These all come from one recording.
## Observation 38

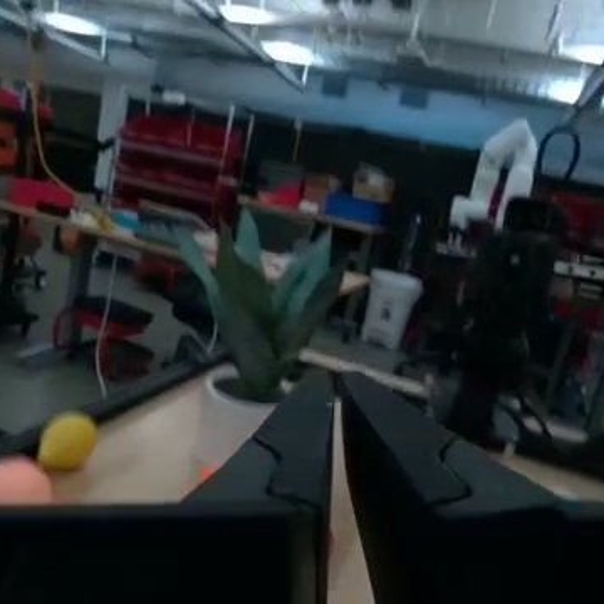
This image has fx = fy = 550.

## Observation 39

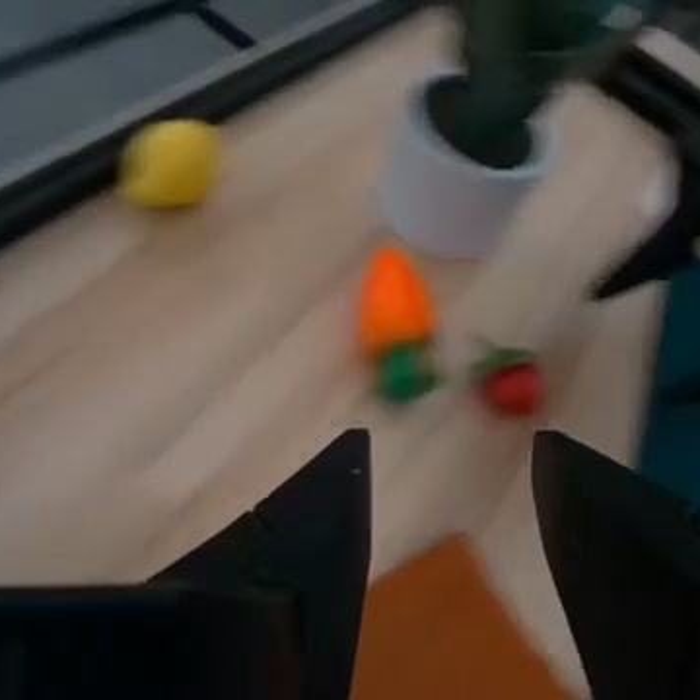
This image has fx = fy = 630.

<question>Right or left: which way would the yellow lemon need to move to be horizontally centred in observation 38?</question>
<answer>Right</answer>
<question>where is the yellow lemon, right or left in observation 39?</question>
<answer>Left</answer>
